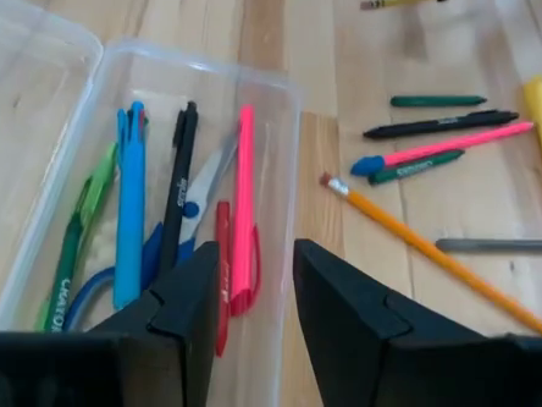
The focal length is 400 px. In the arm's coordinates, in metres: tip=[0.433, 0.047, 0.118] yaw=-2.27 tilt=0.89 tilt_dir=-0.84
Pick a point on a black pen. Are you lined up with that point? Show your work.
Black pen: pixel (181, 176)
Spot straight below the gripper: (205, 338)
Error right in the image: about -0.019 m
Error up in the image: about 0.090 m
Image right, in the arm's axes = (cos(yaw), sin(yaw)) = (cos(-2.27), sin(-2.27)) = (-0.644, -0.765)
Image up, in the arm's axes = (-sin(yaw), cos(yaw)) = (0.765, -0.644)
Move = error right * image right + error up * image up = -0.019 * (-0.644, -0.765) + 0.090 * (0.765, -0.644) = (0.081, -0.043) m
Target = tip + move = (0.433, 0.047) + (0.081, -0.043) = (0.514, 0.004) m
Distance to move = sqrt(0.081^2 + (-0.043)^2) = 0.092 m
Lined up (within 0.02 m)? 0.092 >= 0.02, so no
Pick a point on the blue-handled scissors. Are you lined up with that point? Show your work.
Blue-handled scissors: pixel (150, 260)
Spot straight below the gripper: (205, 338)
Error right in the image: about -0.032 m
Error up in the image: about 0.037 m
Image right, in the arm's axes = (cos(yaw), sin(yaw)) = (cos(-2.27), sin(-2.27)) = (-0.644, -0.765)
Image up, in the arm's axes = (-sin(yaw), cos(yaw)) = (0.765, -0.644)
Move = error right * image right + error up * image up = -0.032 * (-0.644, -0.765) + 0.037 * (0.765, -0.644) = (0.049, 0.001) m
Target = tip + move = (0.433, 0.047) + (0.049, 0.001) = (0.482, 0.048) m
Distance to move = sqrt(0.049^2 + 0.001^2) = 0.049 m
Lined up (within 0.02 m)? 0.049 >= 0.02, so no
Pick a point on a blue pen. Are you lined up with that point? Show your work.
Blue pen: pixel (130, 199)
Spot straight below the gripper: (205, 338)
Error right in the image: about -0.047 m
Error up in the image: about 0.069 m
Image right, in the arm's axes = (cos(yaw), sin(yaw)) = (cos(-2.27), sin(-2.27)) = (-0.644, -0.765)
Image up, in the arm's axes = (-sin(yaw), cos(yaw)) = (0.765, -0.644)
Move = error right * image right + error up * image up = -0.047 * (-0.644, -0.765) + 0.069 * (0.765, -0.644) = (0.083, -0.008) m
Target = tip + move = (0.433, 0.047) + (0.083, -0.008) = (0.516, 0.039) m
Distance to move = sqrt(0.083^2 + (-0.008)^2) = 0.083 m
Lined up (within 0.02 m)? 0.083 >= 0.02, so no
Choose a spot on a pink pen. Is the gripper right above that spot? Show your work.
Pink pen: pixel (245, 199)
Spot straight below the gripper: (205, 338)
Error right in the image: about 0.020 m
Error up in the image: about 0.078 m
Image right, in the arm's axes = (cos(yaw), sin(yaw)) = (cos(-2.27), sin(-2.27)) = (-0.644, -0.765)
Image up, in the arm's axes = (-sin(yaw), cos(yaw)) = (0.765, -0.644)
Move = error right * image right + error up * image up = 0.020 * (-0.644, -0.765) + 0.078 * (0.765, -0.644) = (0.047, -0.066) m
Target = tip + move = (0.433, 0.047) + (0.047, -0.066) = (0.480, -0.019) m
Distance to move = sqrt(0.047^2 + (-0.066)^2) = 0.081 m
Lined up (within 0.02 m)? 0.081 >= 0.02, so no
